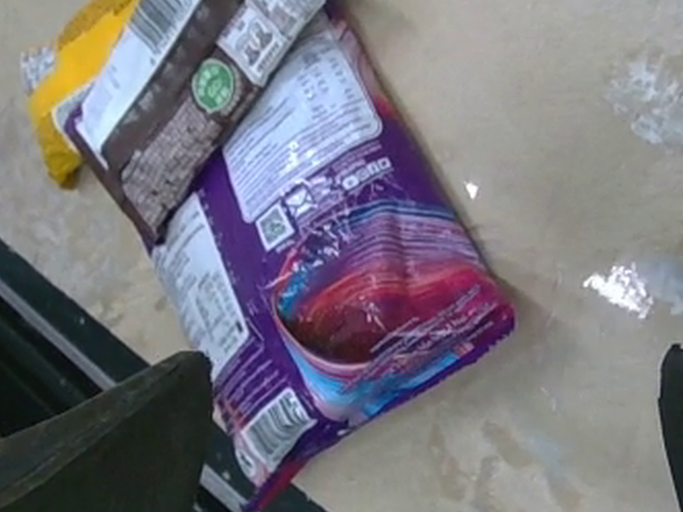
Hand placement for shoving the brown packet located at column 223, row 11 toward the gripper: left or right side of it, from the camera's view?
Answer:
left
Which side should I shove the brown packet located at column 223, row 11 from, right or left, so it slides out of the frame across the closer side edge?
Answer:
right
